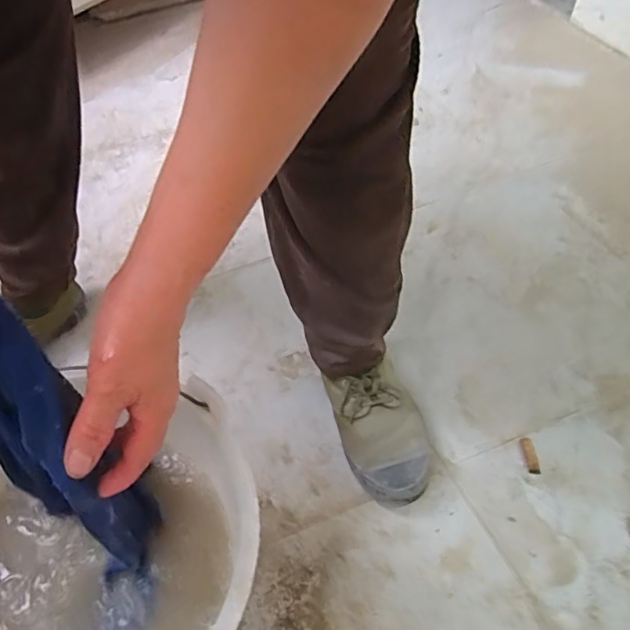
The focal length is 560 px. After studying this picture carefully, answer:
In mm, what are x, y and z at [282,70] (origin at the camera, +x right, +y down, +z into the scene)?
(-18, -117, 283)

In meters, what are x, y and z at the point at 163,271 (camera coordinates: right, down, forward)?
(-0.082, -0.022, 0.294)

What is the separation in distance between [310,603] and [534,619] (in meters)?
0.214

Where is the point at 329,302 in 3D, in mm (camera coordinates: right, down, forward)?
(12, -9, 546)

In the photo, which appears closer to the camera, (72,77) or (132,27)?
(72,77)

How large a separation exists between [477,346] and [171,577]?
1.592 feet

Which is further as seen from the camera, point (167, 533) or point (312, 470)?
point (312, 470)

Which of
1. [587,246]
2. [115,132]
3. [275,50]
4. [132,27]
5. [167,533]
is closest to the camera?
[275,50]

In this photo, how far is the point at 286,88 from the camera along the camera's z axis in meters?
0.289

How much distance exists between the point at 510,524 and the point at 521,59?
0.985 m

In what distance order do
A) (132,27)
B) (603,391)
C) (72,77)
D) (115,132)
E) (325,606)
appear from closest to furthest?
(325,606), (72,77), (603,391), (115,132), (132,27)

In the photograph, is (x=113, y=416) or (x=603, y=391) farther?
(x=603, y=391)

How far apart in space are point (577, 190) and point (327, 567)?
71.3cm

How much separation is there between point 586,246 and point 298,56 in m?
0.705

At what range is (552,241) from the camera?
0.873 m

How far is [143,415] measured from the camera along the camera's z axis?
31.5cm

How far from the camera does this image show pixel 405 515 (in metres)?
0.587

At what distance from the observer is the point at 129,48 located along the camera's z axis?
1.320 metres

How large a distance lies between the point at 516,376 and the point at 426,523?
23.4 centimetres

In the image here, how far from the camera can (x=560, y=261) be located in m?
0.848

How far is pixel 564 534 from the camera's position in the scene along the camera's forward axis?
588 mm

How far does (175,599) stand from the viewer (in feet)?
1.327

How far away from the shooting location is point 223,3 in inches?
11.38
